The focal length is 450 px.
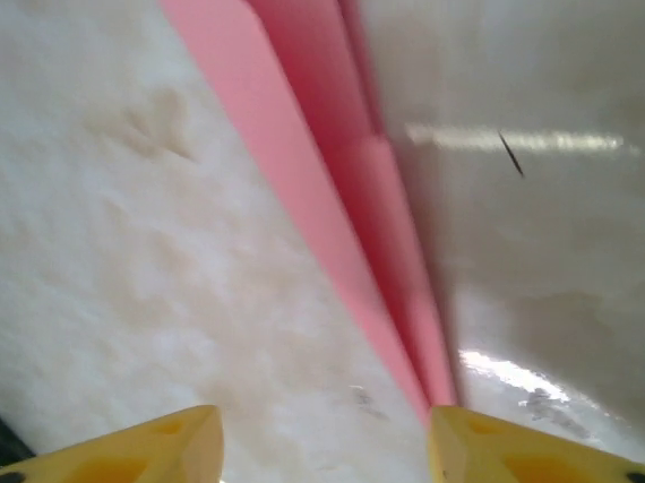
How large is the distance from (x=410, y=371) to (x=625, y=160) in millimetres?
73

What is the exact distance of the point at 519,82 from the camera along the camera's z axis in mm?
94

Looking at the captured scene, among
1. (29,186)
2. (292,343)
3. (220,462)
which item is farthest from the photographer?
(29,186)

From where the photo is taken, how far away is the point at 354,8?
11.4cm

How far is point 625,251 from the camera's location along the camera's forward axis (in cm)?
8.8

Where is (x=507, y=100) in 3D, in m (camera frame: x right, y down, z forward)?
(0.040, -0.030, 0.096)

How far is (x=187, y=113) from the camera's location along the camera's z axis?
0.527 ft

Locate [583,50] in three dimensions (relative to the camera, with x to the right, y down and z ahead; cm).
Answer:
(5.0, -3.7, 8.6)

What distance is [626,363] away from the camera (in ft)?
0.299

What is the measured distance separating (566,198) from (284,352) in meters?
0.101

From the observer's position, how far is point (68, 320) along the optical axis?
0.874 ft

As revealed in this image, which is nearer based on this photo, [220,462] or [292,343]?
[220,462]

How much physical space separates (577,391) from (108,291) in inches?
8.31

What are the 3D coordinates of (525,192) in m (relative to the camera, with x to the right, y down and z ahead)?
(0.044, -0.011, 0.097)

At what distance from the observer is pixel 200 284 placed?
0.176 metres

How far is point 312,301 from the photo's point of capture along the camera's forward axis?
14.1 cm

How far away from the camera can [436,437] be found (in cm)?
8.5

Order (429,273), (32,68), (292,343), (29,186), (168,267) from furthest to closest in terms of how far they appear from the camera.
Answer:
(29,186), (32,68), (168,267), (292,343), (429,273)

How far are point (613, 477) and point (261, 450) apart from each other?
0.139 m

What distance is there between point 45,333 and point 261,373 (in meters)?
0.210

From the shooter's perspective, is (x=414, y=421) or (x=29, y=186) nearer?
(x=414, y=421)

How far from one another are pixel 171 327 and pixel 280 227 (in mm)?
86

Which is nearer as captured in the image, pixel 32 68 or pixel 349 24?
pixel 349 24
